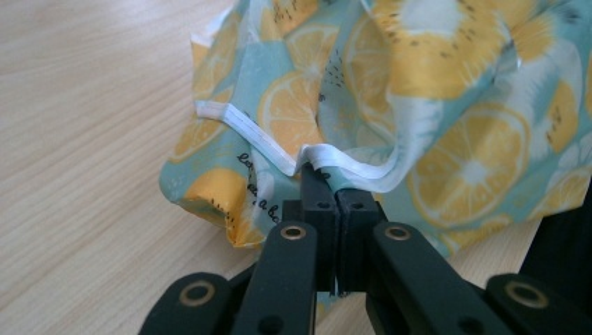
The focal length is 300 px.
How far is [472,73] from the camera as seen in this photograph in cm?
11.4

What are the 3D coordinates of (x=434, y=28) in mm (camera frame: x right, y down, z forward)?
(53, -54, 116)

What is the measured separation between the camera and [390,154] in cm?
9.8

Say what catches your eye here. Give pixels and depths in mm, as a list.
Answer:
- cloth (419, 105): 111 mm

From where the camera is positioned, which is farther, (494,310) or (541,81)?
(541,81)

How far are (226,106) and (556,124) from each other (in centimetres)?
13.7

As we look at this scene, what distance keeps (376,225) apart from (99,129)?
208mm

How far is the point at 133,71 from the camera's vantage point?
24.1cm

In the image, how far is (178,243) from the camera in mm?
166

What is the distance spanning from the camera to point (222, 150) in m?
0.099

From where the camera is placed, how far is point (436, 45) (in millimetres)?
114

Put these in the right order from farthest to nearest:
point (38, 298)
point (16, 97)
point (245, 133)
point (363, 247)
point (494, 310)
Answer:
point (16, 97), point (38, 298), point (245, 133), point (363, 247), point (494, 310)

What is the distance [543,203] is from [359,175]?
122 mm

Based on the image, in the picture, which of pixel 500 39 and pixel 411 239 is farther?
pixel 500 39

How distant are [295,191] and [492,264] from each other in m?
0.131

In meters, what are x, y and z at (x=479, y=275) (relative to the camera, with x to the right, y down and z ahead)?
(0.099, 0.058, 0.162)

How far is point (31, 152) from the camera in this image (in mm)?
195

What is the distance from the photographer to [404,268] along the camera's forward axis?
5.9 centimetres
